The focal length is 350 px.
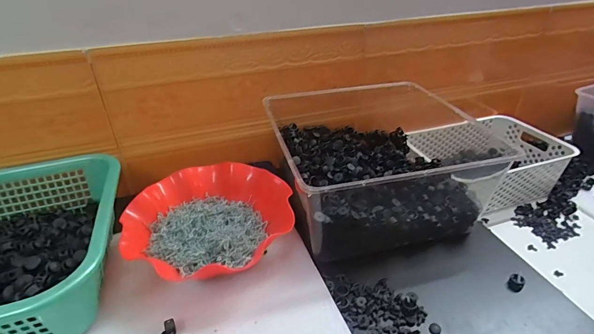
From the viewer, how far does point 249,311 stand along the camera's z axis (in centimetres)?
41.6

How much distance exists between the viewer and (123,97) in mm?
572

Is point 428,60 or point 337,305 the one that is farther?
point 428,60

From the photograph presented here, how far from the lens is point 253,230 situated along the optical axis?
50.1 cm

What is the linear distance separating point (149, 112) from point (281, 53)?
9.85 inches

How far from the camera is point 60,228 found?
486 mm

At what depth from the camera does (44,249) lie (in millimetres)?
448

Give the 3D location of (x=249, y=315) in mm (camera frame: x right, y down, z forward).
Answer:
(-56, 175, 412)

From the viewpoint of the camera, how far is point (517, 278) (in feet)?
1.488

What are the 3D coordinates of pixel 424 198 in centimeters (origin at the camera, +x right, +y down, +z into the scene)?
(19.9, 4.9, 54.4)

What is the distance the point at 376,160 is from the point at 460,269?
26.8 centimetres

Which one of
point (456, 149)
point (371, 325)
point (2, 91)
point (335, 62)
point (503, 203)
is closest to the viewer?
point (371, 325)

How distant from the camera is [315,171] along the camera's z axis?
0.592m

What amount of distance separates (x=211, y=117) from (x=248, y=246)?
11.59 inches

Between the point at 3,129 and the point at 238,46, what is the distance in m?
0.388

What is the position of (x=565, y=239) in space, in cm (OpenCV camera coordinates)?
(52.1, 14.1, 68.0)

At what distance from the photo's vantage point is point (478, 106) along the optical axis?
3.209 feet

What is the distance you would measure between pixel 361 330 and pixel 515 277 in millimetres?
222

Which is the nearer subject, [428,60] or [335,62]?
[335,62]

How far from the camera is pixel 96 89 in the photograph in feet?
1.782

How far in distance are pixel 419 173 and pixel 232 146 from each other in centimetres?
38.1

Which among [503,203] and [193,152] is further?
[503,203]

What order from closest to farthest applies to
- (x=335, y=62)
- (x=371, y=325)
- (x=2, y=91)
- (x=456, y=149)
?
(x=371, y=325)
(x=2, y=91)
(x=335, y=62)
(x=456, y=149)
